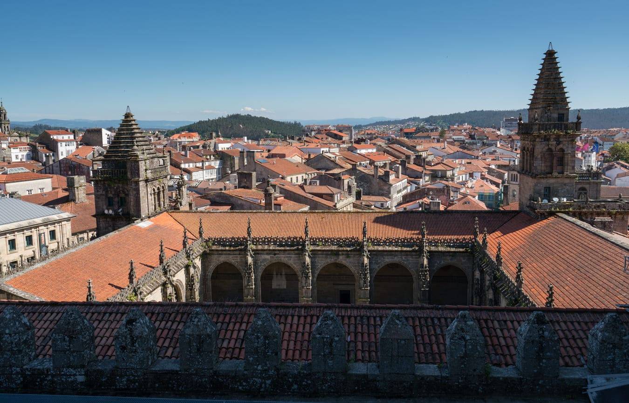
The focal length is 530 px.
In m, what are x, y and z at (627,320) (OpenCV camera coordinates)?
(6.87, 2.62, 11.53)

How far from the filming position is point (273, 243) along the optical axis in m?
34.1

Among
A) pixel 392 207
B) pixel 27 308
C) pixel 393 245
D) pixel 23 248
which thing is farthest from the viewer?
pixel 392 207

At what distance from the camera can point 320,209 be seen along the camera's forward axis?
5672 cm

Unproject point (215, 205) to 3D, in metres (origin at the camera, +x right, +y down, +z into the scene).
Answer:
(-10.16, 0.38, 54.19)

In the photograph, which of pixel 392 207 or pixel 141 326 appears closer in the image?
pixel 141 326

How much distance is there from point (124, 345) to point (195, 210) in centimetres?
3188

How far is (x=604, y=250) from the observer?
2369cm

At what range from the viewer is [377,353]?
11477mm

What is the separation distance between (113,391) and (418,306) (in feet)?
24.1

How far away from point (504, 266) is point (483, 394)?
60.5 feet

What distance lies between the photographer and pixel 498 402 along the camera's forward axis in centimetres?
912

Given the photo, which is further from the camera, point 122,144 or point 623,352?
point 122,144

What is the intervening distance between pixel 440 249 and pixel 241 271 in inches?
512

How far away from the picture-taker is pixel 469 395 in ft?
30.5

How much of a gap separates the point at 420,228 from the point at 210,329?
27.1 m

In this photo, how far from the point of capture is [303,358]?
1183cm

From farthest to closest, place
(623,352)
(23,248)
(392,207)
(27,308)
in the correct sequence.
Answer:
(392,207), (23,248), (27,308), (623,352)

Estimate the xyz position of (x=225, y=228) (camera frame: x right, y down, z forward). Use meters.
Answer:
(-6.18, 1.85, 36.59)

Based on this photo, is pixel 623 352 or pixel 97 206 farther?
pixel 97 206

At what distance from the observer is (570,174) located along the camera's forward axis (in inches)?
1355

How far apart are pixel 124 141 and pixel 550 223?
28.5 m

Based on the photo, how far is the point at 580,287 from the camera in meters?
20.7
